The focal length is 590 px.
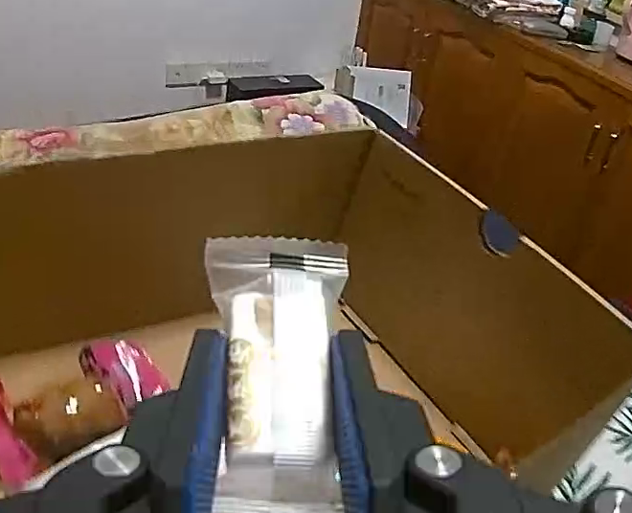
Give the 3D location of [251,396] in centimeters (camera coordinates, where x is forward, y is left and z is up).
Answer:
(11.6, 1.3, -2.8)

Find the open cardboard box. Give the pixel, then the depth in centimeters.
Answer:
(117, 225), 31.8 centimeters

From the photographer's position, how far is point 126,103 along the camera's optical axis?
197.7cm

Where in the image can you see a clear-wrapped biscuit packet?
[280,359]

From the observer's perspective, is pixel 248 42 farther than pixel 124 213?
Yes

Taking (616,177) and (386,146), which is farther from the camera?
(616,177)

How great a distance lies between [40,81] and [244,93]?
2.387 feet

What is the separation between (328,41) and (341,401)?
2.307m

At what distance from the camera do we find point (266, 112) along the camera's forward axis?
131.1cm

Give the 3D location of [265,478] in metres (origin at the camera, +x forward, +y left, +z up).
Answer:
(0.113, 0.010, -0.045)

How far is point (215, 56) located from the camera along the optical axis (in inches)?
80.38

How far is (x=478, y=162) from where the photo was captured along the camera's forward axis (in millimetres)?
1830

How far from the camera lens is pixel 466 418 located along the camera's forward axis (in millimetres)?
342

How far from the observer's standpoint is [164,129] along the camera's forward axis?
1.183m

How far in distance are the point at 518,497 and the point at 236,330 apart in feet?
0.222

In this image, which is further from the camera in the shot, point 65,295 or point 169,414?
point 65,295

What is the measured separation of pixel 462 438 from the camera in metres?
0.340

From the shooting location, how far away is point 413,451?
3.40 inches

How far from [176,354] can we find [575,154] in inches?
55.83
